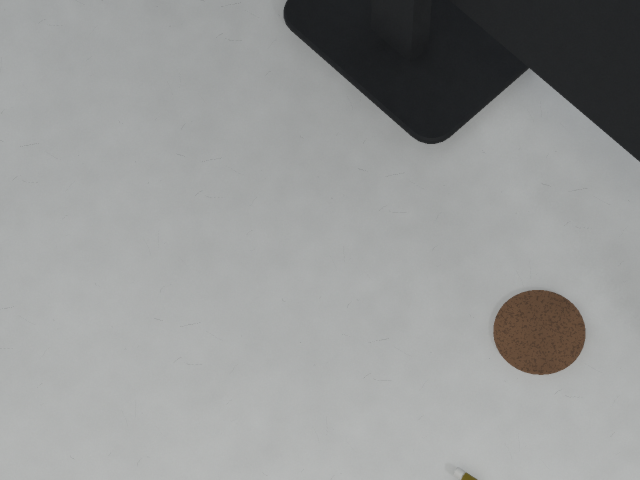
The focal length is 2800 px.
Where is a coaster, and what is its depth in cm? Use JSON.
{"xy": [539, 332], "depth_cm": 261.2}
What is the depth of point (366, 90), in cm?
272.4
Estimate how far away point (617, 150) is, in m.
2.71
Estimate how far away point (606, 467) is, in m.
2.55
